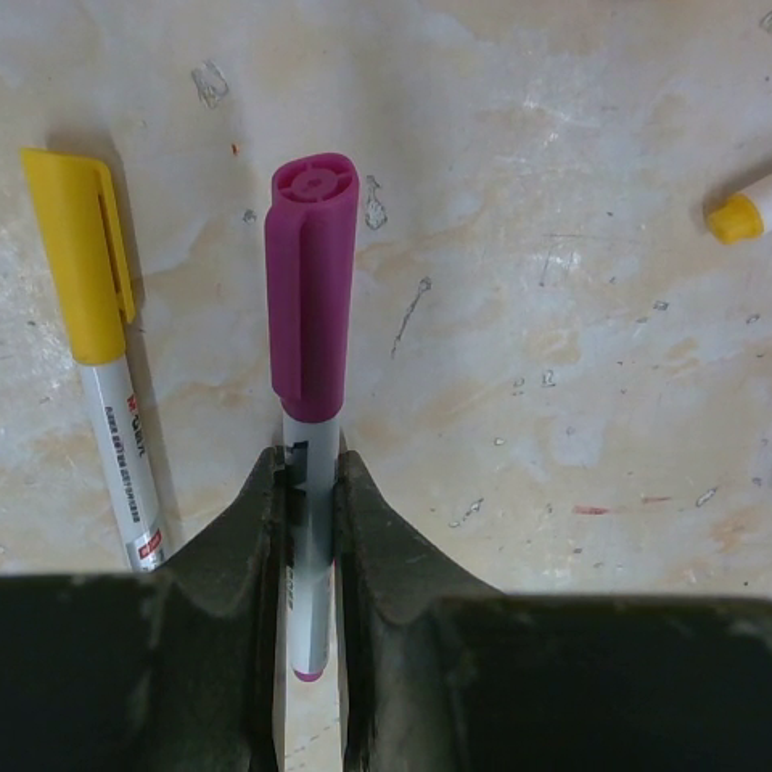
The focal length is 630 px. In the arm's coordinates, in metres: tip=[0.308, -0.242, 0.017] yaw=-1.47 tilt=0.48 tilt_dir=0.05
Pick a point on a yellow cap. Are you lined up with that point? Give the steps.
Yellow cap: pixel (73, 192)
Spot straight below the gripper: (316, 468)
Error right in the image ≈ -0.044 m
Error up in the image ≈ 0.065 m
Image right, in the arm's axes = (cos(yaw), sin(yaw)) = (cos(-1.47), sin(-1.47)) = (0.101, -0.995)
Image up, in the arm's axes = (-sin(yaw), cos(yaw)) = (0.995, 0.101)
Move = error right × image right + error up × image up = -0.044 × (0.101, -0.995) + 0.065 × (0.995, 0.101) = (0.060, 0.050) m
New position = tip + move = (0.308, -0.242) + (0.060, 0.050) = (0.368, -0.192) m
Distance to move = √(0.060² + 0.050²) = 0.078 m
Lined up (within 0.02 m)? 0.078 ≥ 0.02, so no
